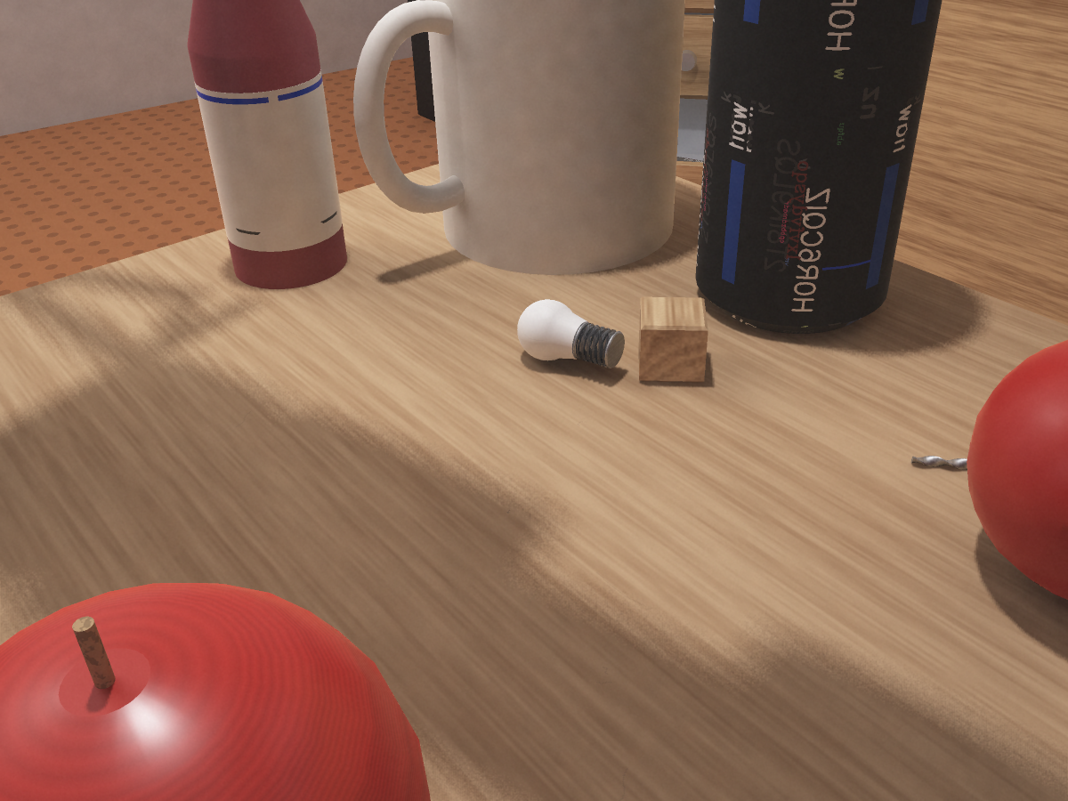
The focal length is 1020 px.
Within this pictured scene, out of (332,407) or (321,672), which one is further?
(332,407)

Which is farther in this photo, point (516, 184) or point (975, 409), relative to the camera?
point (516, 184)

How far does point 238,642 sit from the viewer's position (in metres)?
0.138

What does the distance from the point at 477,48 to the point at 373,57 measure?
3.4cm

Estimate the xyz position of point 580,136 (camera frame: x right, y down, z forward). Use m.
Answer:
(0.016, -0.089, 0.347)

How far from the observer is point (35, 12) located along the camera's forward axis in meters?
2.357

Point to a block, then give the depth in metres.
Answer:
(672, 339), 0.304 metres

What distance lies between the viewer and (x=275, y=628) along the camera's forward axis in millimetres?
143

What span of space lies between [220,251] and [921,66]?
0.259 metres

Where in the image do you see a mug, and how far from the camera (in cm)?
[538, 126], 34.5 cm

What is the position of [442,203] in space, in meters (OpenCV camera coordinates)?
(-0.033, -0.071, 0.370)

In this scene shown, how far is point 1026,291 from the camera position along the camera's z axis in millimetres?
660

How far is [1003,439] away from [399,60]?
287.2 cm

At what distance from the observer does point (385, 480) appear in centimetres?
27.7

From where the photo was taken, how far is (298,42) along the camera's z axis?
0.333 meters

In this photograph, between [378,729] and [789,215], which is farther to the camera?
[789,215]

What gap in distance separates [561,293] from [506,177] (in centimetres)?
4.5

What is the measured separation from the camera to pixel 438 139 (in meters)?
0.382

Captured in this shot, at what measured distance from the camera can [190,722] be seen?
12.5cm
